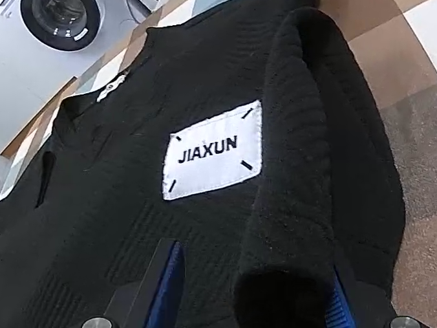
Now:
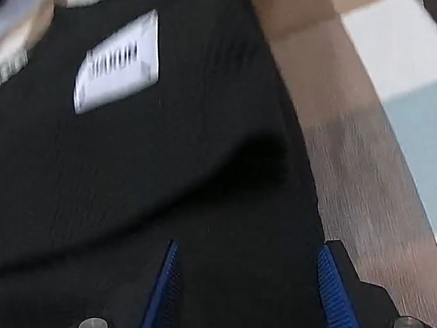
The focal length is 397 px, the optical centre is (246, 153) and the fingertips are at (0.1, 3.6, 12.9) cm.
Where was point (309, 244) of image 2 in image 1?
[384, 205]
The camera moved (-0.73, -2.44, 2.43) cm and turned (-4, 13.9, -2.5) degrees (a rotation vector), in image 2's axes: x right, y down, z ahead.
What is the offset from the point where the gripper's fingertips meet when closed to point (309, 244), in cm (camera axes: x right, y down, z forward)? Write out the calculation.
Match in image 1: (384, 205)
Lens distortion: small
With the camera's turn undone = (384, 205) rotated by (4, -13.9, 2.5) degrees = (280, 179)
Shift in y = 179 − 244 = -65 px
Pixels from centre = 179 − 153 = 26 px
Depth = (focal length × move down − pixels from centre × move ahead) / shift = (397 × (-2.44) − 26 × 2.43) / (-65) = (-968.68 − 63.18) / (-65) = -1031.86 / (-65) = 15.9 cm
Right of the camera = (x − centre x) × depth / focal length = (309 − 246) × 15.9 / 397 = 2.5 cm
Down from the camera = (y − centre y) × depth / focal length = (244 − 153) × 15.9 / 397 = 3.6 cm
From the fingertips = (right, down, depth) − fingertips = (2.5, 3.6, 15.9) − (0.1, 3.6, 12.9) = (2.4, 0.0, 3.0) cm
Between the fingers? no
